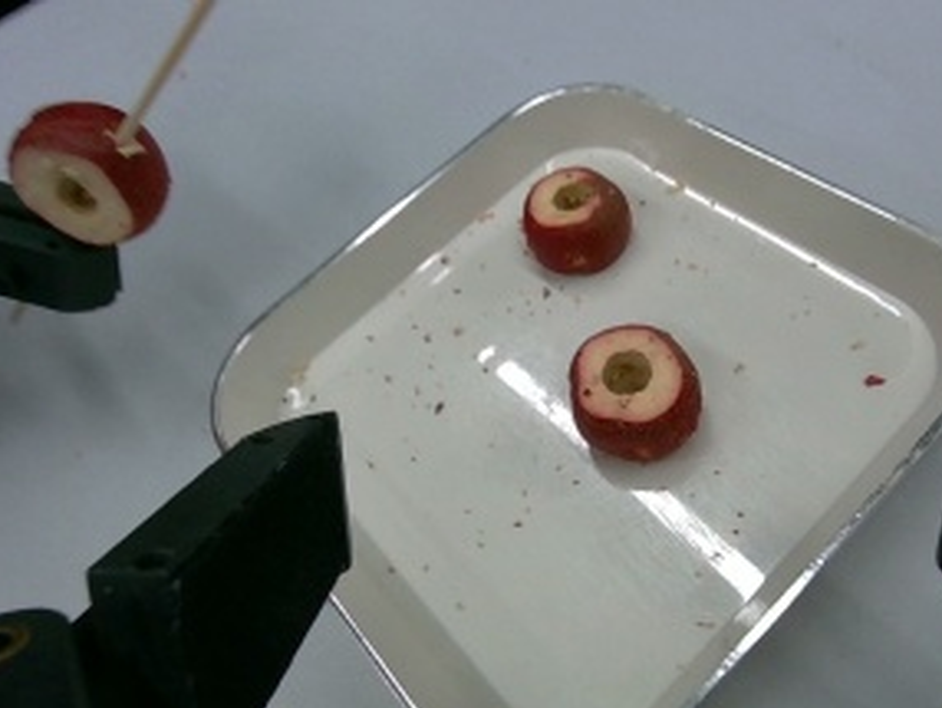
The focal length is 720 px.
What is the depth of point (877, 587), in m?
0.145
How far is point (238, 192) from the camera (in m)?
0.261
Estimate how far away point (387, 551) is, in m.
0.171
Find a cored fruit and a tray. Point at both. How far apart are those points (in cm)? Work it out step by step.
Cored fruit: at (634, 383), depth ≈ 15.7 cm
Tray: at (568, 584), depth ≈ 15.7 cm
Gap across the image ≈ 4.6 cm
Depth gap = 15.7 − 15.7 = 0.0 cm
Distance = √(gap across the image² + depth gap²) = √(4.6² + 0.0²) = 4.6 cm
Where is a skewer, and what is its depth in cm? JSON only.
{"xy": [126, 143], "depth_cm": 15.6}
